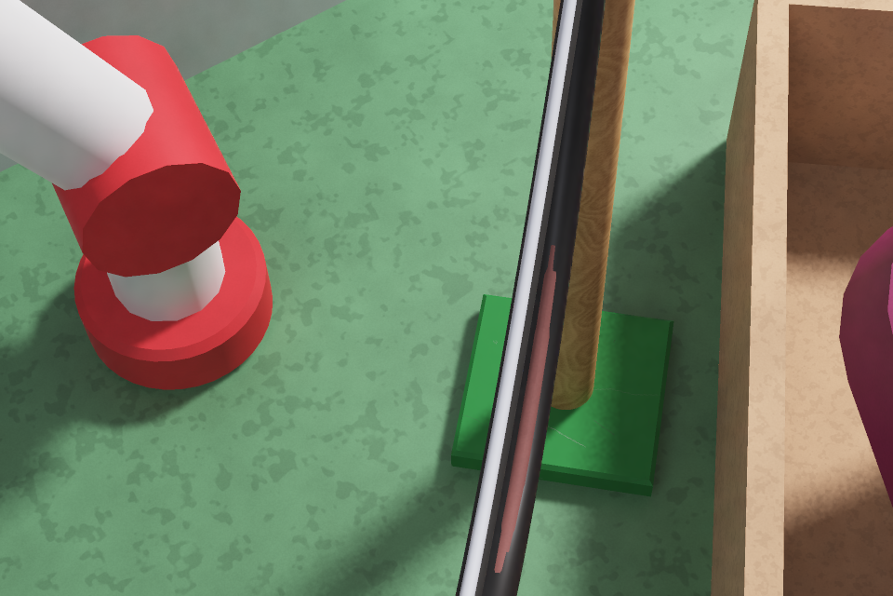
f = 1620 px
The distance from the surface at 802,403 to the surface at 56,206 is thirty-nine centimetres.
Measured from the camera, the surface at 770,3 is seventy-three centimetres away.
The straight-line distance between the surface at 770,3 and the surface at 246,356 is twenty-nine centimetres.
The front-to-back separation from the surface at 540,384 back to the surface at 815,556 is twenty-two centimetres.
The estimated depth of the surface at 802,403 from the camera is seventy-five centimetres.
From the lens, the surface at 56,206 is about eighty-three centimetres away.
